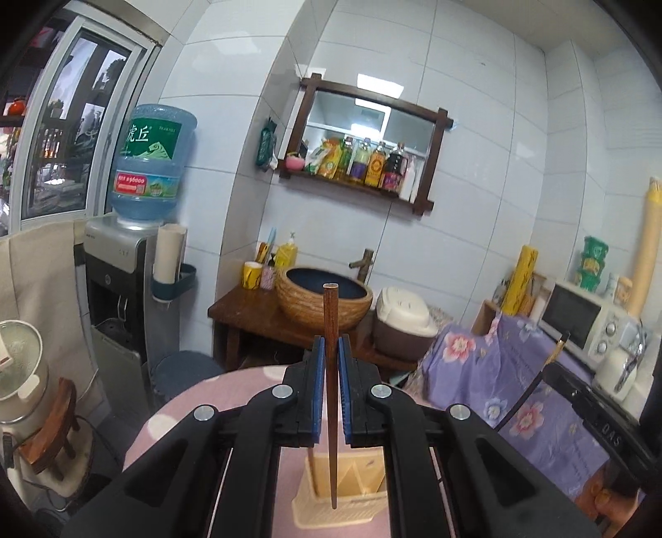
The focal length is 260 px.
how far away is point (164,272) from point (183,254)
Use inches. Roughly is fine.
9 inches
At which pixel can you see a cream utensil holder, and how far away, in inches? If something is missing from the image, reply 'None'.
(344,488), 11 inches
Give the depth of point (439,233) relative to the camera. Use inches. Roughly is fine.
47 inches
